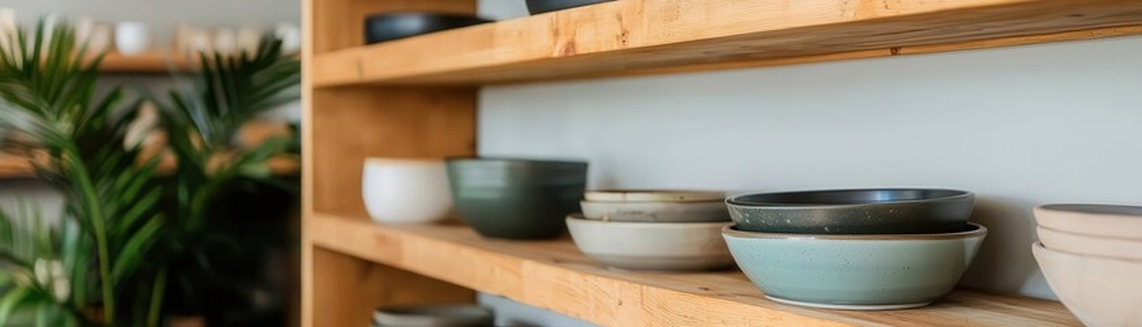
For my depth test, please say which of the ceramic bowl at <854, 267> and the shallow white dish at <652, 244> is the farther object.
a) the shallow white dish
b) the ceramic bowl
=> a
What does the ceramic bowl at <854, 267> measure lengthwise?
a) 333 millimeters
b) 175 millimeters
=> b
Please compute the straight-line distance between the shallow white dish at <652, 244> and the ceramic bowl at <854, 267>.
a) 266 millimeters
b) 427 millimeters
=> a
